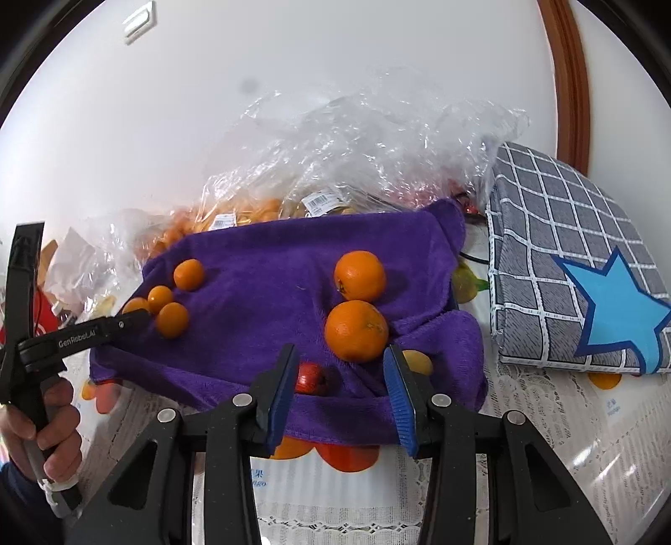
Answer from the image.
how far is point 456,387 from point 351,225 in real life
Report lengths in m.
0.199 meters.
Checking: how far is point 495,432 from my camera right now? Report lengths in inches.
2.5 inches.
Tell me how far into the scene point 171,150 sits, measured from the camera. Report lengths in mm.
380 millimeters.
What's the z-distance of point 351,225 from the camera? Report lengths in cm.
26.8 centimeters.
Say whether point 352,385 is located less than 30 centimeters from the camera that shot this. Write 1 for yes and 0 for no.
1
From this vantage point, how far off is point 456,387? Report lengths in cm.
11.3 centimeters.
